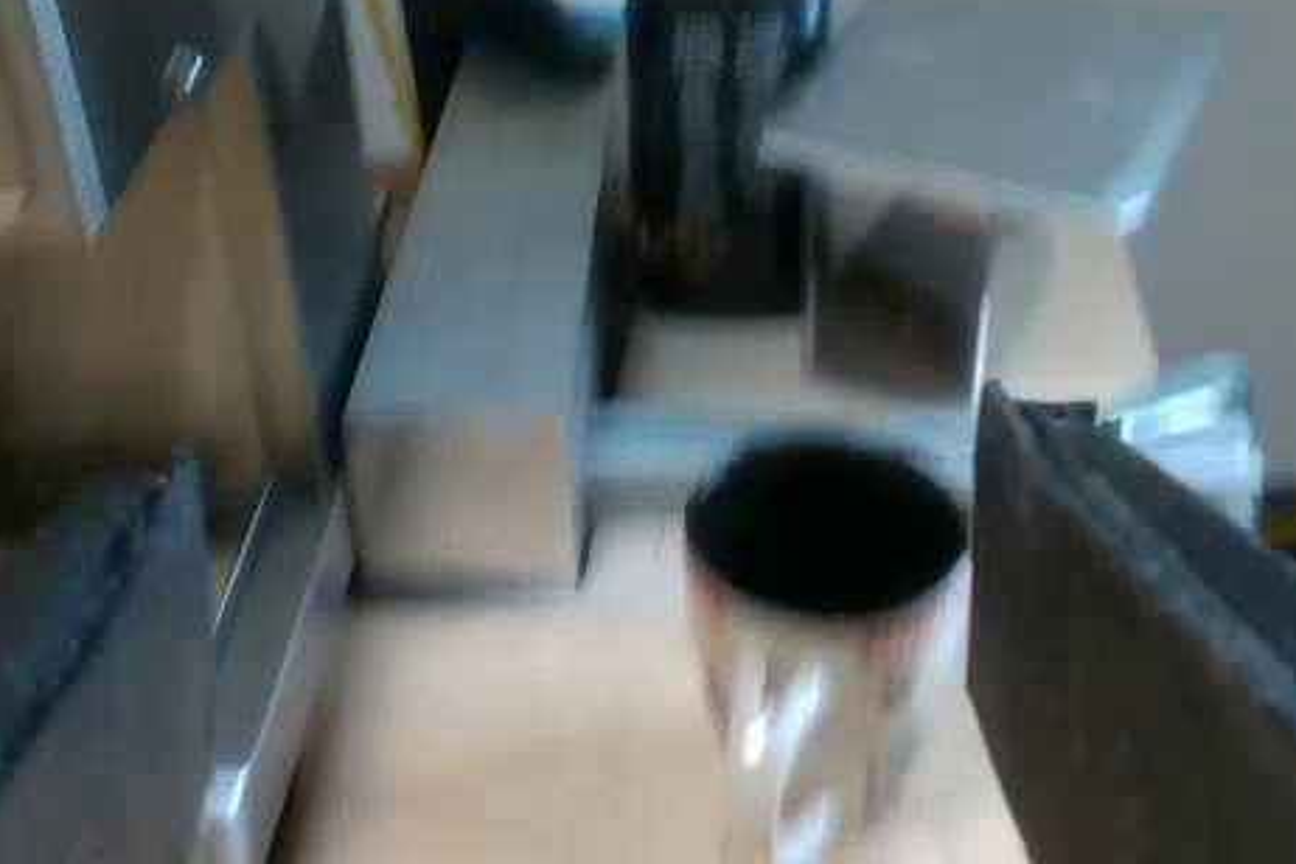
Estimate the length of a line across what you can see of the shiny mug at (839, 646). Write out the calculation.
True size ≈ 6.5 cm
Edges: (697, 646), (927, 646)
Size in pixels = 927 - 697 = 230 px
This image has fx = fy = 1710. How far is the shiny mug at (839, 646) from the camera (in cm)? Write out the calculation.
Depth = focal length * true size / size in pixels = 1710 * 6.5 / 230 = 48.3 cm
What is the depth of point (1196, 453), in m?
0.611
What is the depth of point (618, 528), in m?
0.641
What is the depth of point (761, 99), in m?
0.676
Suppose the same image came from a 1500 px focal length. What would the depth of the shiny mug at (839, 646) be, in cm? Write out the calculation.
Depth = focal length * true size / size in pixels = 1500 * 6.5 / 230 = 42.4 cm
